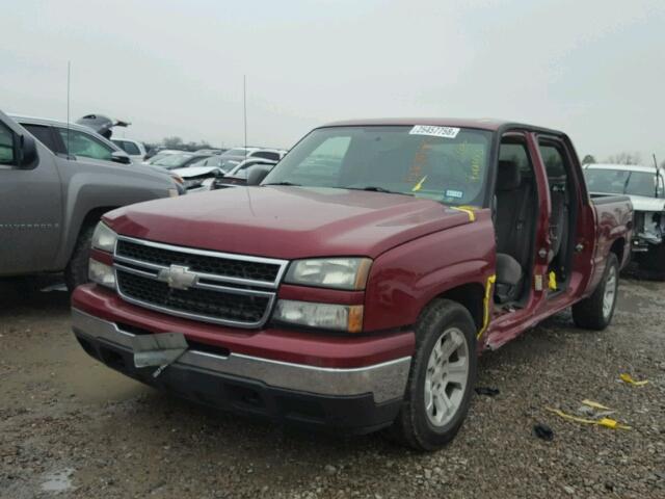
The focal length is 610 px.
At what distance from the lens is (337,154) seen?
4.24 metres

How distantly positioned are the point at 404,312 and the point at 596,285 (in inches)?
139

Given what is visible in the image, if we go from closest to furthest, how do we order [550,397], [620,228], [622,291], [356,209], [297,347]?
1. [297,347]
2. [356,209]
3. [550,397]
4. [620,228]
5. [622,291]

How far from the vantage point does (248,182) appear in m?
4.42

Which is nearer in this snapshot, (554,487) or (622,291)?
(554,487)

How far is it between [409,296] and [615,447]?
1636 mm

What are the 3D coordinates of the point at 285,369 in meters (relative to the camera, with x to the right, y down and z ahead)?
(-0.19, 0.49, 2.49)

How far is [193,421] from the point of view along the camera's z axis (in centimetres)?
339

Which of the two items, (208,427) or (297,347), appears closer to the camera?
(297,347)

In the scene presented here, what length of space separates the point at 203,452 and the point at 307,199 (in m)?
1.43

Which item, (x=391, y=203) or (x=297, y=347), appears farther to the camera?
(x=391, y=203)

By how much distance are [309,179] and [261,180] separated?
19.7 inches

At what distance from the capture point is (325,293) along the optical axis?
2.53 metres

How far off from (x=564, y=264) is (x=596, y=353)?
82 cm

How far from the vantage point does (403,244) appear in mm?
2734

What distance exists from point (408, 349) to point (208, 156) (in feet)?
62.3

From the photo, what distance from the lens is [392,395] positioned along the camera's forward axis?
2643 millimetres

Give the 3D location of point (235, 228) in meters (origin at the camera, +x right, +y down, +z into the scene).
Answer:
(-0.44, -0.10, 2.74)

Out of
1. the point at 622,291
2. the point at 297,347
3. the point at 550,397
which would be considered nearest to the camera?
the point at 297,347

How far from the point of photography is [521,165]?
440cm

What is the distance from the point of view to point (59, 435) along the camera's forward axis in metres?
3.18

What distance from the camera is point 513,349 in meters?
5.12

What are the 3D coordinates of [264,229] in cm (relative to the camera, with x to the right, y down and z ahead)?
(-30, -9, 271)
